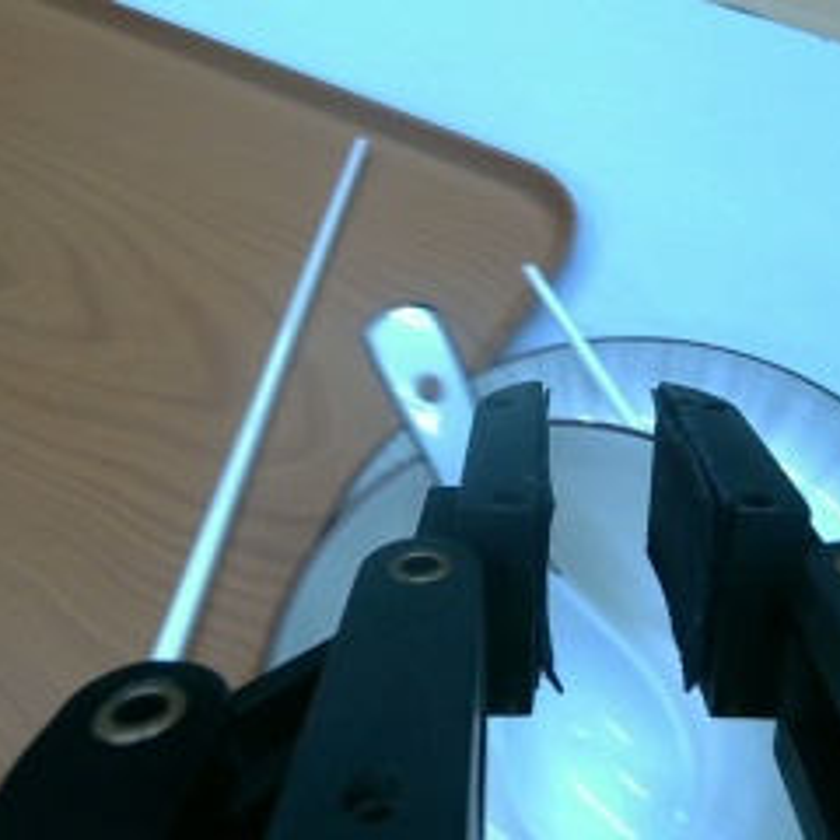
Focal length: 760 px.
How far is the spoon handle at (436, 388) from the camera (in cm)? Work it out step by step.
True size ≈ 1.6 cm
Edge pixels: (396, 409), (465, 374)
Size in pixels = √((465 − 396)² + (409 − 374)²) = 77 px
Distance = focal length × true size / size in pixels = 760 × 1.6 / 77 = 15.8 cm
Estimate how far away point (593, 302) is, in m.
0.276
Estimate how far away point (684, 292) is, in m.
0.279
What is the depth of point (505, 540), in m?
0.074
